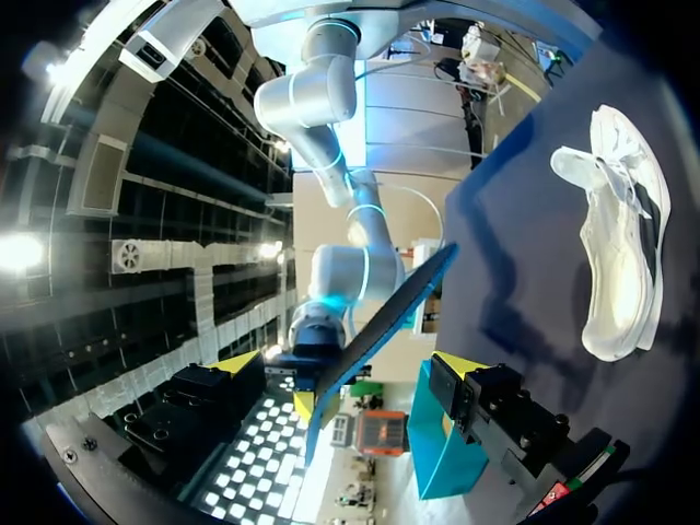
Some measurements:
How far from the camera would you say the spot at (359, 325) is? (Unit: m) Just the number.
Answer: 2.542
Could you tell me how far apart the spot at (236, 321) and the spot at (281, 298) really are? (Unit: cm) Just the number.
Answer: 229.4
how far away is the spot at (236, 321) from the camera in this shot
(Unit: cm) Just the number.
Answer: 644.0
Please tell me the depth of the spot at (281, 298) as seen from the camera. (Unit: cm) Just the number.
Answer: 848.1
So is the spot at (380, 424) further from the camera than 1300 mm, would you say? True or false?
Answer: true
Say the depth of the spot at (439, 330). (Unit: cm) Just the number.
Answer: 96.2
